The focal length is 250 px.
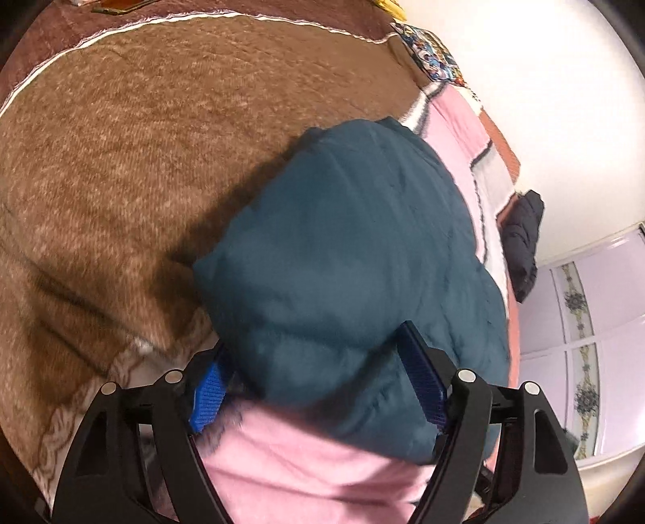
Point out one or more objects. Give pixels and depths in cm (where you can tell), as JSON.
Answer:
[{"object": "dark garment", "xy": [524, 242], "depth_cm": 92.1}, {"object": "brown blanket", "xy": [121, 161], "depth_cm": 11.3}, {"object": "pink blanket", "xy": [302, 464]}]

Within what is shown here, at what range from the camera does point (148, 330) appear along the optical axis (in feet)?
0.337

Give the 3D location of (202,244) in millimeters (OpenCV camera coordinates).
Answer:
(-71, -11, 139)

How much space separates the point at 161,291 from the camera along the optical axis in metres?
0.114

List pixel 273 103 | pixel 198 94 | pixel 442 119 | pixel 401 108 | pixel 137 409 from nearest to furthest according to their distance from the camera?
pixel 137 409
pixel 198 94
pixel 273 103
pixel 401 108
pixel 442 119

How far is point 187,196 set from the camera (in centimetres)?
13.9

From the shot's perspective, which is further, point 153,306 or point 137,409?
point 153,306

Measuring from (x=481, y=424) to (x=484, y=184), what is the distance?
1320 millimetres

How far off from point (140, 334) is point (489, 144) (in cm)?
144.8

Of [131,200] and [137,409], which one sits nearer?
[137,409]

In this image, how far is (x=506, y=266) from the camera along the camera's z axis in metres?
0.906

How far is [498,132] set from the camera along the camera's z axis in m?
1.054

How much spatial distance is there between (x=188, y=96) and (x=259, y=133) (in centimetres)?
7.2

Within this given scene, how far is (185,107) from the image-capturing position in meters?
0.148

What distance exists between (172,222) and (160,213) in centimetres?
1.0

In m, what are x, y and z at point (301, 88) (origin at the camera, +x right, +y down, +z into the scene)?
(-0.021, -0.203, 0.237)

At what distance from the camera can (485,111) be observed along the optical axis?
1.030 m

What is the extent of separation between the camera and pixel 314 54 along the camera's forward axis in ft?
0.944
